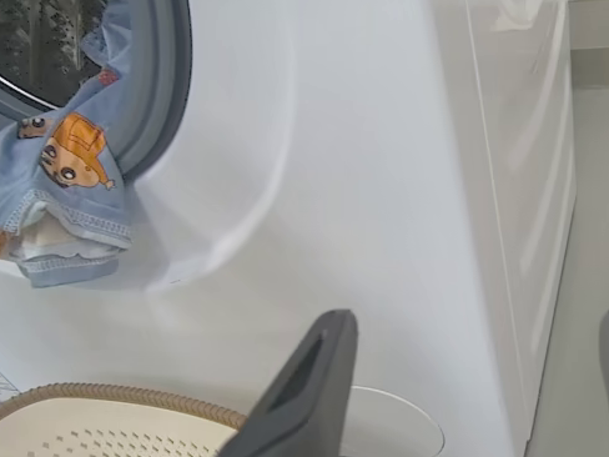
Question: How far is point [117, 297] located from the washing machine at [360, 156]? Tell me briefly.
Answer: Looks like 253 millimeters.

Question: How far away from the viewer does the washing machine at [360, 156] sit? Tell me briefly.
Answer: It's roughly 305 millimeters from the lens.

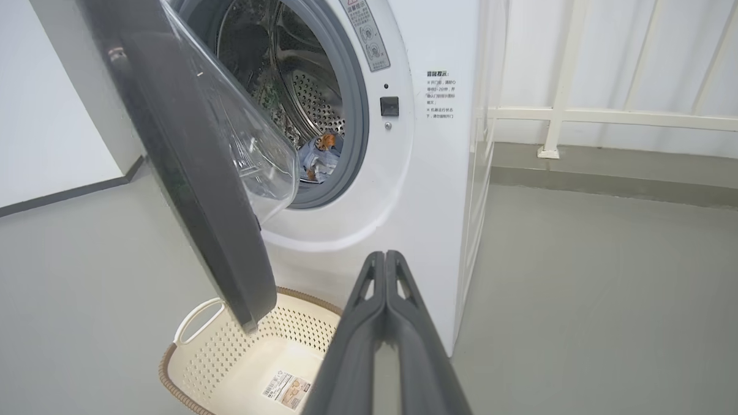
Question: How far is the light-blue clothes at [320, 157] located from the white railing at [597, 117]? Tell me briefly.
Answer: Looks like 915 millimeters.

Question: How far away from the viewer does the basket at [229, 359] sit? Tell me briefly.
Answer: It's roughly 570 millimeters from the lens.

